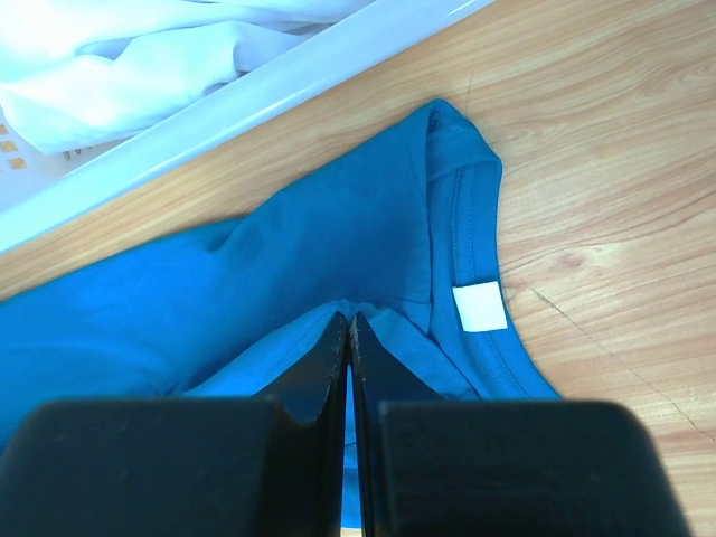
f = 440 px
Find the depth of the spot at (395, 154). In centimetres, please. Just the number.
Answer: 21.1
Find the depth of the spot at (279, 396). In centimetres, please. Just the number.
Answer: 7.9
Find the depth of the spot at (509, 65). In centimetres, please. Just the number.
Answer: 19.7
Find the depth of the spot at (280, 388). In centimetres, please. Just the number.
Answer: 8.3
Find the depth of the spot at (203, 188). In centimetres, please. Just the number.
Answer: 25.0
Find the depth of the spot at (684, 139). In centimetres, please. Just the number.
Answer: 19.0
